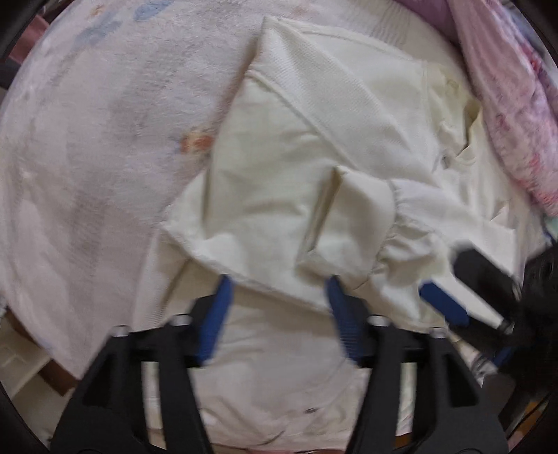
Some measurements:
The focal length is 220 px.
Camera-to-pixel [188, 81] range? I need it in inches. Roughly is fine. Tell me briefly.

6 inches or so.

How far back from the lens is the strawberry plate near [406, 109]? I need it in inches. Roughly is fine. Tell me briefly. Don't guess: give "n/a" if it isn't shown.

n/a

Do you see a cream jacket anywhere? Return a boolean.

true

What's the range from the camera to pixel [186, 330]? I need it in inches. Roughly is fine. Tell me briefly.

Roughly 3 inches from the viewpoint.

